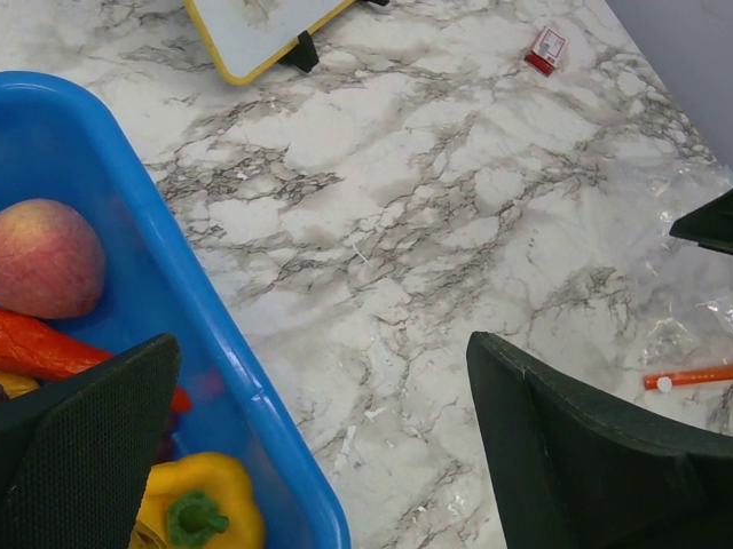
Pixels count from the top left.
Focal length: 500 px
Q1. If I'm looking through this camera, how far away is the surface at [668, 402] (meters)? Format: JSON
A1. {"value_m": 0.487}

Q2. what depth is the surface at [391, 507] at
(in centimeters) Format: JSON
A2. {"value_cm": 35.4}

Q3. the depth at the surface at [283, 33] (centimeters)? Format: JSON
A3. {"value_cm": 45.1}

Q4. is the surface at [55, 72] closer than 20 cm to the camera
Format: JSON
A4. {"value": false}

